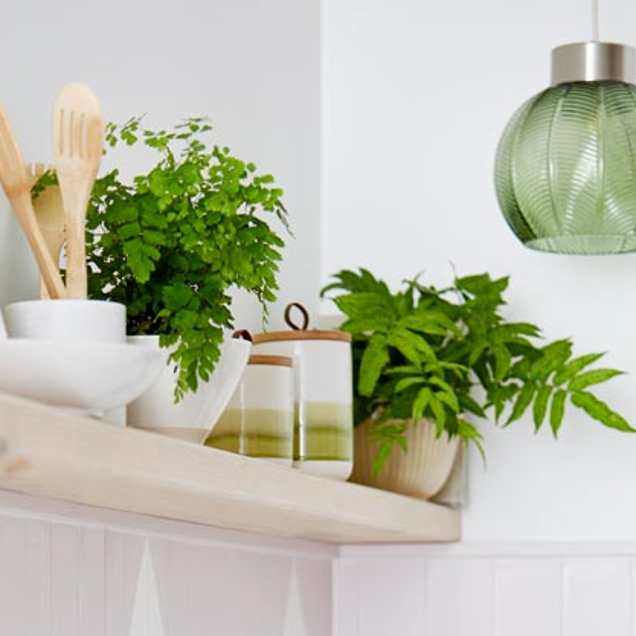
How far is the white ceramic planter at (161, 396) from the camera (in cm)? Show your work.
Edges: (231, 337), (168, 437)
True size across the view ≈ 10.3 cm
Size in the image = √((231 - 168)² + (437 - 337)²) = 118 px
Focal length ≈ 3410 px
Distance = focal length × true size / size in the image = 3410 × 10.3 / 118 = 297.7 cm
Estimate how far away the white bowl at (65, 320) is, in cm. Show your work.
Edges: (5, 317), (125, 322)
True size across the view ≈ 9.5 cm
Size in the image = √((125 - 5)² + (322 - 317)²) = 120 px
Distance = focal length × true size / size in the image = 3410 × 9.5 / 120 = 270.0 cm
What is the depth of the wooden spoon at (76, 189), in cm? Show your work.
Edges: (79, 86), (79, 299)
True size across the view ≈ 17.8 cm
Size in the image = 299 - 86 = 213 px
Distance = focal length × true size / size in the image = 3410 × 17.8 / 213 = 285.0 cm
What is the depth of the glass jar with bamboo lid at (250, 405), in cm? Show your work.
Edges: (255, 352), (255, 458)
True size across the view ≈ 10.2 cm
Size in the image = 458 - 352 = 106 px
Distance = focal length × true size / size in the image = 3410 × 10.2 / 106 = 328.1 cm
